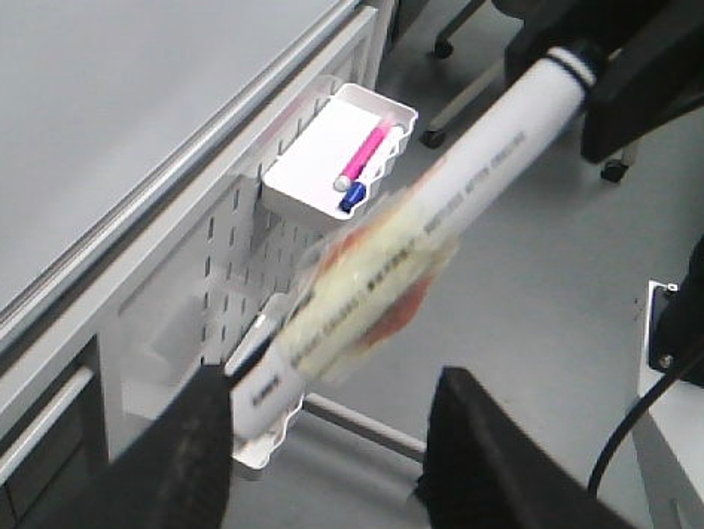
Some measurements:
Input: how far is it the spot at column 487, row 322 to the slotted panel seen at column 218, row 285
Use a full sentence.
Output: Between the spot at column 487, row 322 and the slotted panel seen at column 218, row 285, the distance is 94.9 centimeters.
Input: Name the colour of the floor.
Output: The floor is grey.
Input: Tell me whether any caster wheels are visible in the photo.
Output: Yes, there are caster wheels visible on the floor.
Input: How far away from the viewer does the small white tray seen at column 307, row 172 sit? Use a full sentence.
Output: The small white tray seen at column 307, row 172 sits 65.6 centimeters from the camera.
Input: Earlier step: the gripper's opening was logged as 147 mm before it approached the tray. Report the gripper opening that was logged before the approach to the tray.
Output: The logged gripper opening was 147 mm.
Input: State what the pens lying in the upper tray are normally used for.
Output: Writing or drawing.
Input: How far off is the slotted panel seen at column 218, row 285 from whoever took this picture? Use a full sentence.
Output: In camera coordinates, the slotted panel seen at column 218, row 285 has a depth of 62.2 centimeters.
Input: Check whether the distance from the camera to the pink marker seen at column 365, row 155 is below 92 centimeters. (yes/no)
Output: Yes
